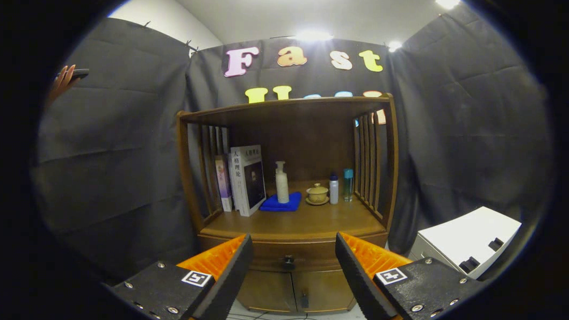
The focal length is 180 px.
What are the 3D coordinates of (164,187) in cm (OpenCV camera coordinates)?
(-71.1, 18.0, 85.0)

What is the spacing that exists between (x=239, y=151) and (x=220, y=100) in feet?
3.232

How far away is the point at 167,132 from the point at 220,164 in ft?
2.176

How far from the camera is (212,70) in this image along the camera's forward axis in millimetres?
1247

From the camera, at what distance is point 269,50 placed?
1.312 m

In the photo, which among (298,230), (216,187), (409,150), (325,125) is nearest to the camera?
(298,230)

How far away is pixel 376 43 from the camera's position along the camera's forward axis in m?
1.286

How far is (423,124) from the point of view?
3.032ft

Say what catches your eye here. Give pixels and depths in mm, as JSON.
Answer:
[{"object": "drawer", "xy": [292, 255], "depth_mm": 388}]

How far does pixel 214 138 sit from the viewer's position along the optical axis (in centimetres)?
60.7

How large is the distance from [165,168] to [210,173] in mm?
559

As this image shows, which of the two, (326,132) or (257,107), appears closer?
(257,107)

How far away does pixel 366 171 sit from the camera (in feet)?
1.787

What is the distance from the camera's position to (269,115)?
1.728ft

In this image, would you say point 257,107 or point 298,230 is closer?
point 257,107

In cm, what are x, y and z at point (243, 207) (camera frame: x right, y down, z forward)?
(-13.9, 18.1, 55.8)

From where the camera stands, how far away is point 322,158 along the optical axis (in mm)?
720

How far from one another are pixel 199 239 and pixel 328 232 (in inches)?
14.56
